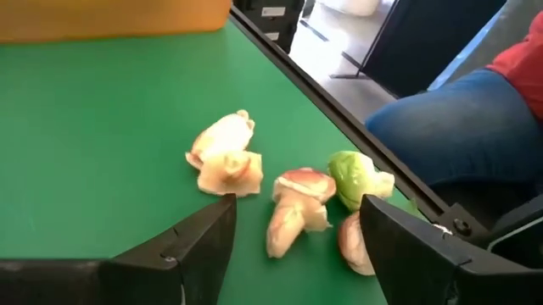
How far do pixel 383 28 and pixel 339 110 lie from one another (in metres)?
1.808

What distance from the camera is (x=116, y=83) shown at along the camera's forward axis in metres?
0.154

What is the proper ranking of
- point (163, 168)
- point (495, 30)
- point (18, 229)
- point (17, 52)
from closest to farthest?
1. point (18, 229)
2. point (163, 168)
3. point (17, 52)
4. point (495, 30)

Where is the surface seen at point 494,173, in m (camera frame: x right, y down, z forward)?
(0.387, 0.031, 0.477)

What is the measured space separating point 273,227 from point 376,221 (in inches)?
1.50

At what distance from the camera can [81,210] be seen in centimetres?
10.3

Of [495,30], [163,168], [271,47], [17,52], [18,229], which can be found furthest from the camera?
[495,30]

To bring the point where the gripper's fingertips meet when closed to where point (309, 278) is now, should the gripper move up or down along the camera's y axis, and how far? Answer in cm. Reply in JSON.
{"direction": "down", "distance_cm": 2.9}

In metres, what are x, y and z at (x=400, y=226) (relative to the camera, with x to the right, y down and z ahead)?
(0.035, 0.020, 0.076)

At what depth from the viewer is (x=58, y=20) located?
0.157 m

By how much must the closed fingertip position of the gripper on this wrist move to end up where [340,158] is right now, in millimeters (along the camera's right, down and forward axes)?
(20, -18, 16)

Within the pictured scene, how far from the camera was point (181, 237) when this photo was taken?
66 millimetres

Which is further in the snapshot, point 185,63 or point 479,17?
point 479,17

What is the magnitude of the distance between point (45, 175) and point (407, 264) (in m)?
0.134

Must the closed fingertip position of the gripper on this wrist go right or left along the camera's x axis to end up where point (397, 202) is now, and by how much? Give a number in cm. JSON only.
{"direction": "right", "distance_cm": 5.4}

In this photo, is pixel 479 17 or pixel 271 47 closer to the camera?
pixel 271 47

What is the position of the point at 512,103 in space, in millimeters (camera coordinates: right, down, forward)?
(421, -92, 479)

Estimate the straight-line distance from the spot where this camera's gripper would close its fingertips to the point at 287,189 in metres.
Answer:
0.008

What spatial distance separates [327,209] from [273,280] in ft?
0.141

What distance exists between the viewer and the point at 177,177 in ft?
0.405

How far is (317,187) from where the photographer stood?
113 mm

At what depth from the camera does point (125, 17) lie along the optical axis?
0.175 meters

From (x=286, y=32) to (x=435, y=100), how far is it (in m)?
0.280

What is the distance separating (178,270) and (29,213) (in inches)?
3.26

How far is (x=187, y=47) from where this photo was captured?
19.5 cm

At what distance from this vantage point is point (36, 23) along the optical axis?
0.501 feet

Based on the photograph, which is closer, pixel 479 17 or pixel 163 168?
pixel 163 168
